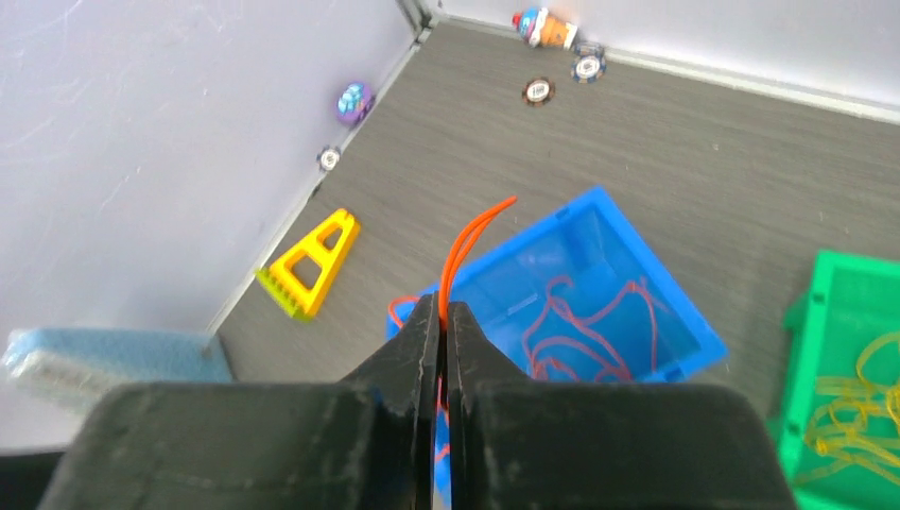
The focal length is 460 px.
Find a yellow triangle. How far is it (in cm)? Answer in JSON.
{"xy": [308, 296], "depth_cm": 54.6}
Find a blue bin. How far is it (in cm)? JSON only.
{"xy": [583, 252], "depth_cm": 42.2}
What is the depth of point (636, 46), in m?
0.52
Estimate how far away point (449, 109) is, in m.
0.60
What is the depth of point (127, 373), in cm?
45.5
